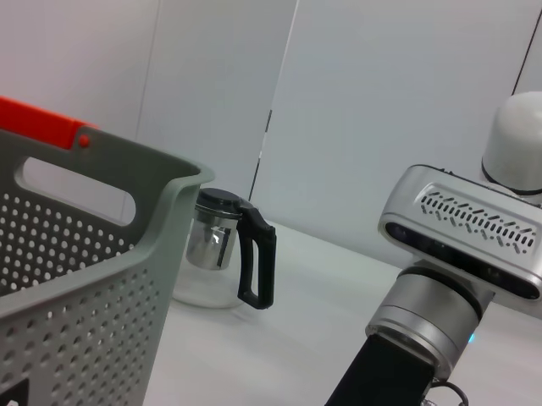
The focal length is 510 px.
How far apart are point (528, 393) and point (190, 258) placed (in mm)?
397

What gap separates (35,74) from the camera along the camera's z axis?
0.486 metres

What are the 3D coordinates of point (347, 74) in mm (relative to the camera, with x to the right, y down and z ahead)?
(144, -231, 903)

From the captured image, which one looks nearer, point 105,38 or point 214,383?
point 214,383

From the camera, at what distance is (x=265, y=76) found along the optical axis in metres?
0.917

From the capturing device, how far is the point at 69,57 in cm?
51.5

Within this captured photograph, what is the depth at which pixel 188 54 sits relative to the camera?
691mm

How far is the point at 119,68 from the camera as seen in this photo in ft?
1.913

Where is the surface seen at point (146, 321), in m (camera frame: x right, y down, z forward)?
(-0.071, 0.069, 0.309)

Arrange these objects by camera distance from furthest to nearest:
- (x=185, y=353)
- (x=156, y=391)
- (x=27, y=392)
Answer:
(x=185, y=353) → (x=156, y=391) → (x=27, y=392)

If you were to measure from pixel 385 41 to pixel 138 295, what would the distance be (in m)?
0.722

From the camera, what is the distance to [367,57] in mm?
886

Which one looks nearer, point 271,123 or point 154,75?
point 154,75

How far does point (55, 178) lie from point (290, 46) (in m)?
0.531

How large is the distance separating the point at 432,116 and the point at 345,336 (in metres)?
0.451

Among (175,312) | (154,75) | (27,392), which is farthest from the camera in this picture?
(154,75)

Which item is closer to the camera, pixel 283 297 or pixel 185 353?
pixel 185 353

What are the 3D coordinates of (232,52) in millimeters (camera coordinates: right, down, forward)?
(-50, -236, 792)

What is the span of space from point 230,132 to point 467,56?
0.400 m

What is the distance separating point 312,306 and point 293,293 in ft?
0.123

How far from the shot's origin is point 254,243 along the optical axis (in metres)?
0.581

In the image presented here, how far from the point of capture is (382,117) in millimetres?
897

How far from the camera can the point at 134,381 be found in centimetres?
32.0
